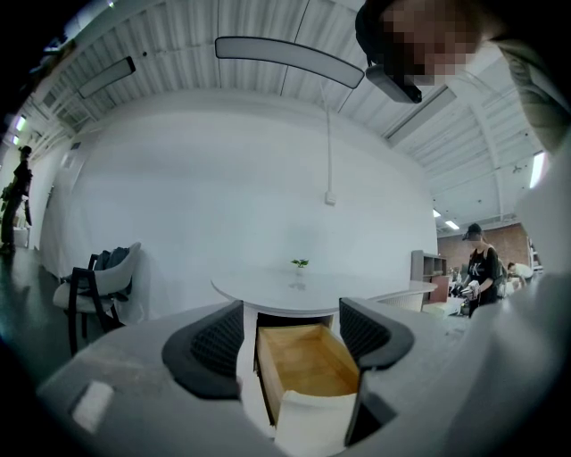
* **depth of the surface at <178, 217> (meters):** 0.715
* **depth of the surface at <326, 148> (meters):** 1.048
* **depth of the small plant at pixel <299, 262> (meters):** 0.751
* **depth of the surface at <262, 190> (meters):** 0.862
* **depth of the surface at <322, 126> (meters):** 1.096
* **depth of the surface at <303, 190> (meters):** 0.929
